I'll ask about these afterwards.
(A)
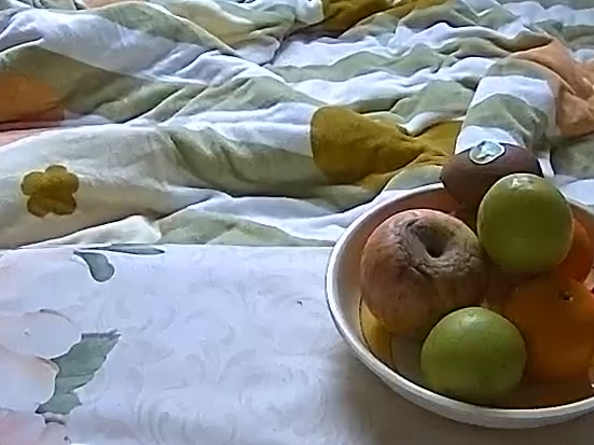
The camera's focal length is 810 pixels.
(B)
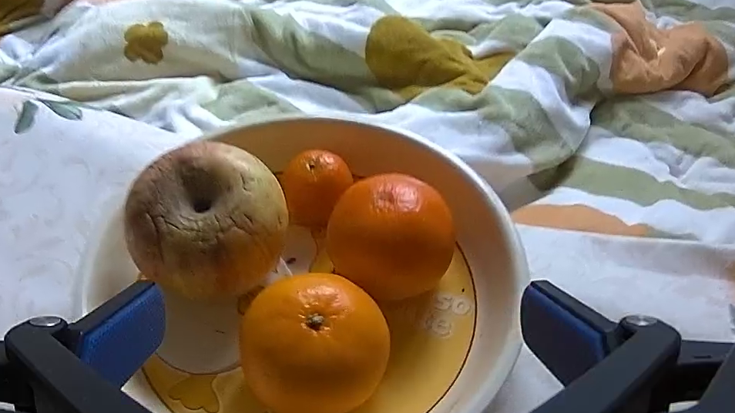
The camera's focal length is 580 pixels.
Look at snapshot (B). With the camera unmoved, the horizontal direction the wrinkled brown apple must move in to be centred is right.
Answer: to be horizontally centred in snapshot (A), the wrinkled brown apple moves left.
